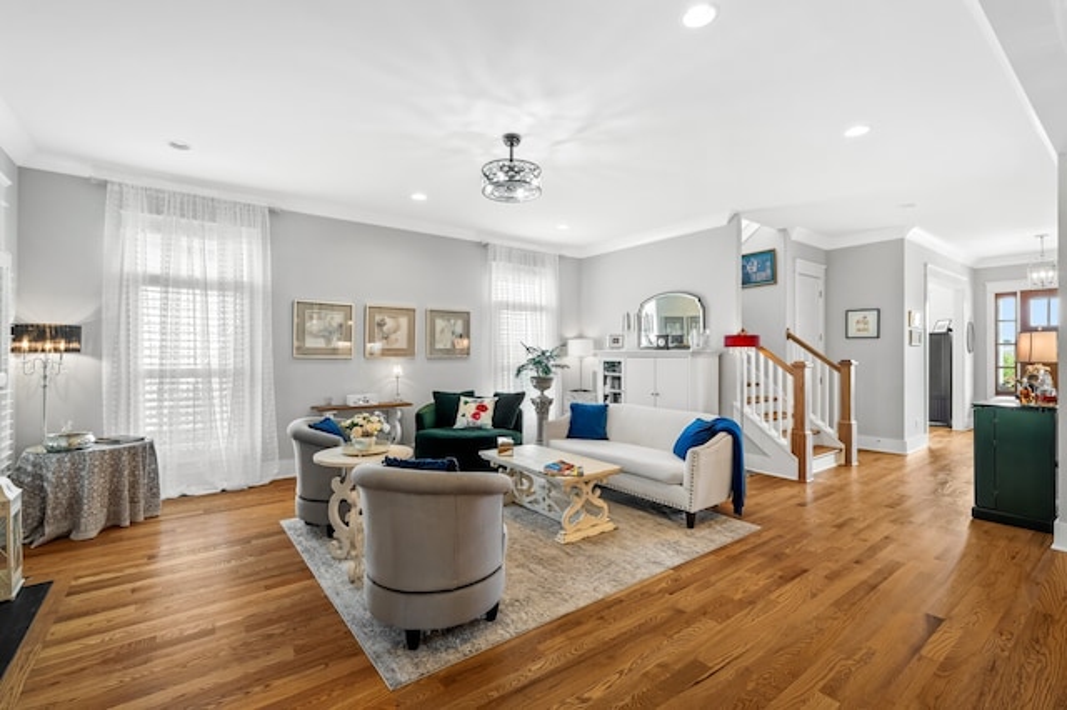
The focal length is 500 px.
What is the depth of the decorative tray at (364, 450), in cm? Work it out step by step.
Edges: (339, 449), (388, 449)
Physical span ≈ 32.2 cm
Span in pixels = 388 − 339 = 49 px
Depth = focal length × physical span ÷ span in pixels = 500 × 32.2 ÷ 49 = 328.6 cm
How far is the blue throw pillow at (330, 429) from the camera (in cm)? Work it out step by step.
Edges: (309, 424), (349, 439)
Physical span ≈ 33.8 cm
Span in pixels = √((349 − 309)² + (439 − 424)²) = 43 px
Depth = focal length × physical span ÷ span in pixels = 500 × 33.8 ÷ 43 = 393.0 cm
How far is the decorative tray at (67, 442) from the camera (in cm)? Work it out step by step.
Edges: (44, 443), (96, 439)
Physical span ≈ 38.8 cm
Span in pixels = √((96 − 44)² + (443 − 439)²) = 52 px
Depth = focal length × physical span ÷ span in pixels = 500 × 38.8 ÷ 52 = 373.1 cm
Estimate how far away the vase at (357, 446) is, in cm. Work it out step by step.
Edges: (342, 445), (374, 445)
Physical span ≈ 21.4 cm
Span in pixels = 374 − 342 = 32 px
Depth = focal length × physical span ÷ span in pixels = 500 × 21.4 ÷ 32 = 334.4 cm
